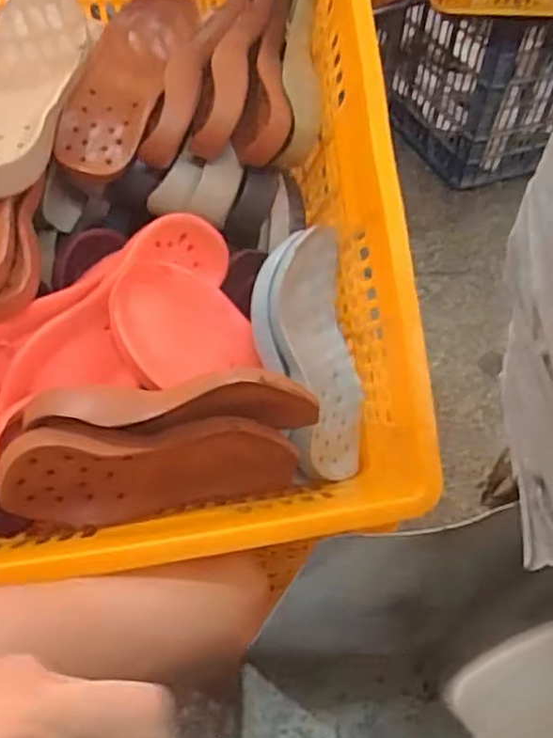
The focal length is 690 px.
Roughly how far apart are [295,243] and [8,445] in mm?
323

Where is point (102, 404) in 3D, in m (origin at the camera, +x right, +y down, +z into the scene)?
(-0.149, 0.030, 0.592)

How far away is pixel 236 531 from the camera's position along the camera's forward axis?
558 millimetres

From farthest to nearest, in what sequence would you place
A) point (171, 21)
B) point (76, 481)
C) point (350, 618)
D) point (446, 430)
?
point (446, 430)
point (171, 21)
point (76, 481)
point (350, 618)

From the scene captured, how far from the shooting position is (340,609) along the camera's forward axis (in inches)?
21.05

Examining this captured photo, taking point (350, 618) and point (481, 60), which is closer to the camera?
point (350, 618)

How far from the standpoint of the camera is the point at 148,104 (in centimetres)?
74.4

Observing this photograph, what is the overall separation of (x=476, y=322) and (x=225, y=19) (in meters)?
0.854

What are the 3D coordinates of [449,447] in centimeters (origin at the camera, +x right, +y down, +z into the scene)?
(29.5, 13.4, 118.3)

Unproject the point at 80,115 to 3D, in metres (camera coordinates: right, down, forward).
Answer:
(-0.216, -0.280, 0.740)

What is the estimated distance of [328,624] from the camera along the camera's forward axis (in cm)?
55.7

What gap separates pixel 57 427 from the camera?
582 millimetres

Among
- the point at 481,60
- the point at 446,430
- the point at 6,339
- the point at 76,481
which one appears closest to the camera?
the point at 76,481

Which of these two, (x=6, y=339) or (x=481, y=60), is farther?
(x=481, y=60)

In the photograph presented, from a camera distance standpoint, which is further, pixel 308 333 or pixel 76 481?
pixel 308 333

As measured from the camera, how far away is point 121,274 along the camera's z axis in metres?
0.681

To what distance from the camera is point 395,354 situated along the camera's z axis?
1.942 ft

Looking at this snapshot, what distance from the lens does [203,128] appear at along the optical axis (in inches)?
28.03

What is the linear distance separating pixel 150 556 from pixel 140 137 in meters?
0.447

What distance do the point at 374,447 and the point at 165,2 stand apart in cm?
55.8

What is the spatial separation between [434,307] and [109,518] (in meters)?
0.952

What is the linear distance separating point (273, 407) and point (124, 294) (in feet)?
0.625

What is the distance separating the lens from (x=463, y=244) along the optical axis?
1505 mm
